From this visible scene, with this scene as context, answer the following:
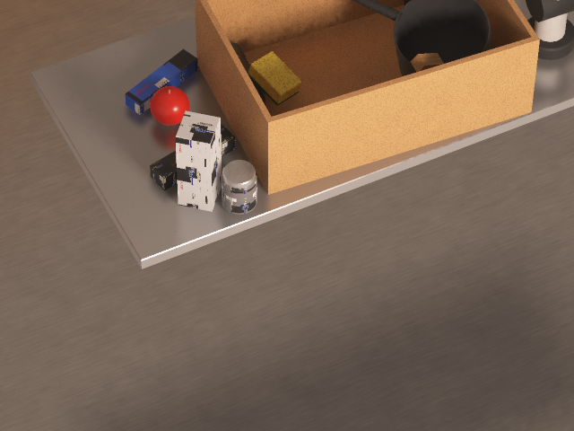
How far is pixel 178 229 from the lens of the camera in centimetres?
518.3

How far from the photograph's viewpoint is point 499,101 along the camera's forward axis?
17.467ft

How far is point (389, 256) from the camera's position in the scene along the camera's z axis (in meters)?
6.008

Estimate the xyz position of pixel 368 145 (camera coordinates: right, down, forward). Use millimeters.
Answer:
(167, -145, 5255)

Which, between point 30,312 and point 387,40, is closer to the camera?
point 387,40

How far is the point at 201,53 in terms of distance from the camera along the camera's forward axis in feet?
17.774

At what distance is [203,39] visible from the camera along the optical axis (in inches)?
211.26

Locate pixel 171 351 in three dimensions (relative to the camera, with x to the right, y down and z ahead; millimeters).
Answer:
(-262, 309, 5826)

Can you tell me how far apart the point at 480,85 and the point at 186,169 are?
637 mm

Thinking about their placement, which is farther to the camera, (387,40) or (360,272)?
(360,272)

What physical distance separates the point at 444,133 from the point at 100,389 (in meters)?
1.029

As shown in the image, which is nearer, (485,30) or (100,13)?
(485,30)

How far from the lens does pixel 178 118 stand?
17.470ft

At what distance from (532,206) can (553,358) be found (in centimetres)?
45.4

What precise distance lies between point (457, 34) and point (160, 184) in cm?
71.1

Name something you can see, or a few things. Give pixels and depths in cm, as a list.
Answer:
- sponge (274,78): 533.2 cm
- jar (239,187): 514.1 cm

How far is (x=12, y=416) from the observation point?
5.708 meters

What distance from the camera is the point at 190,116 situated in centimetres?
509.9
